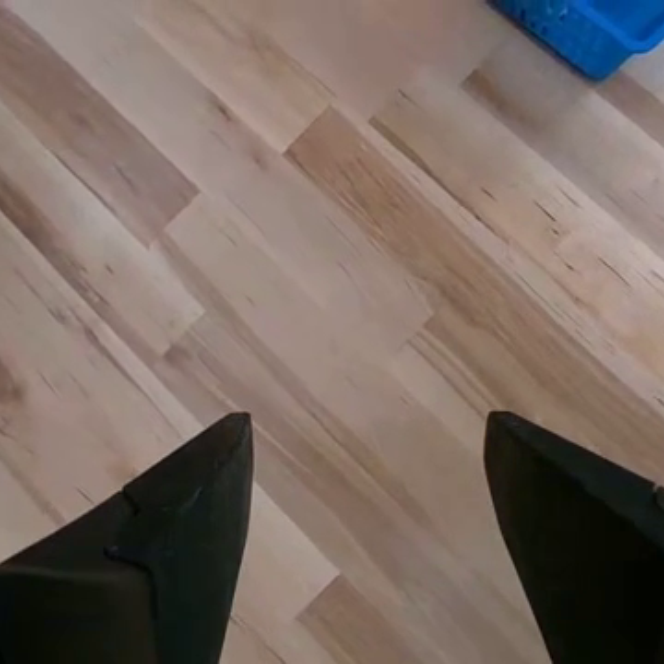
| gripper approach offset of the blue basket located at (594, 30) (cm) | 19.7 |
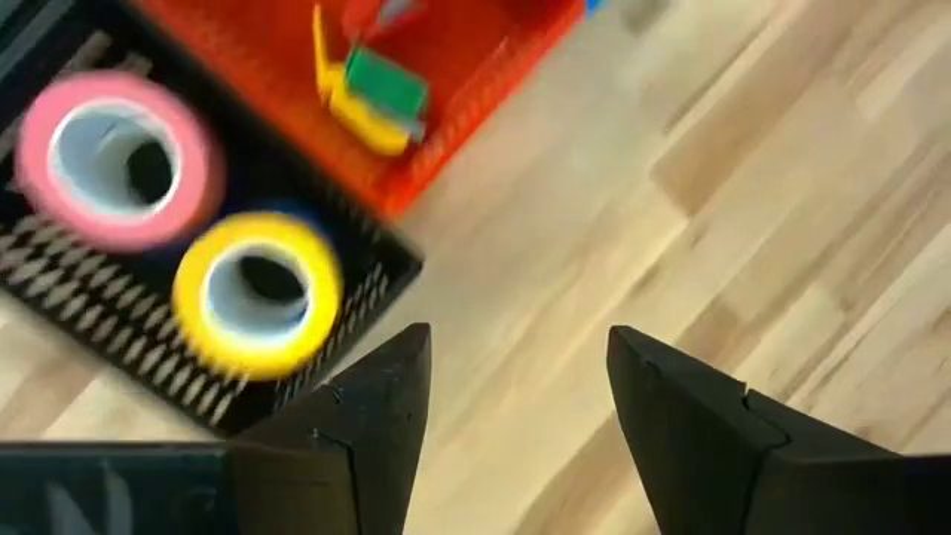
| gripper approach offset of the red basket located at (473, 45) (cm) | 15.7 |
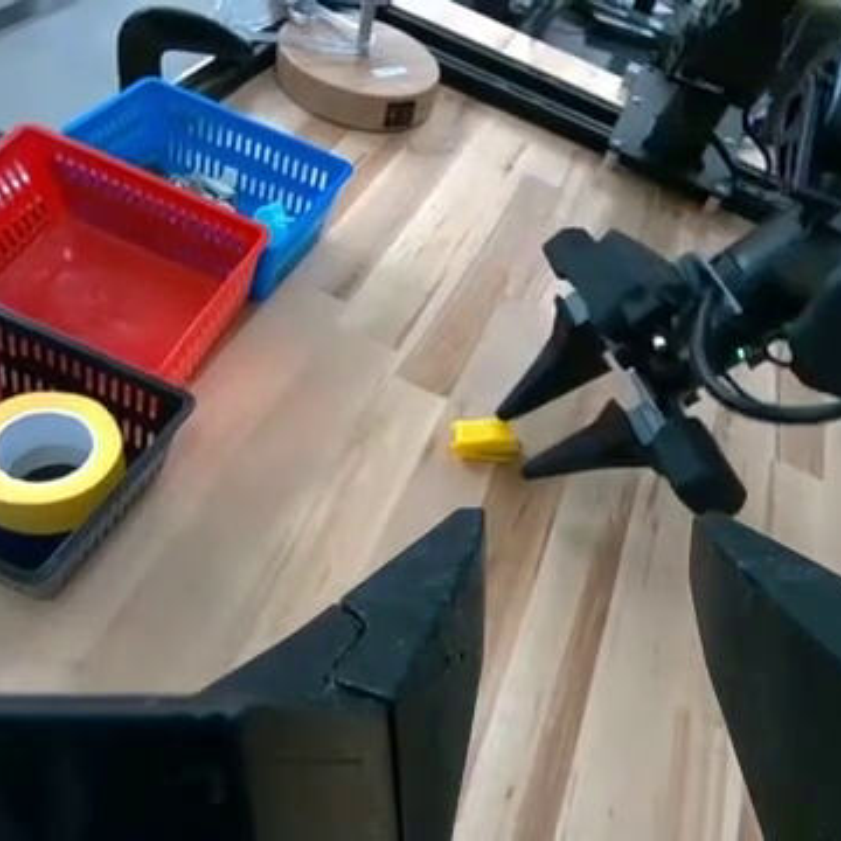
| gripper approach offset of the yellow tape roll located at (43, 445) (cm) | 22.0 |
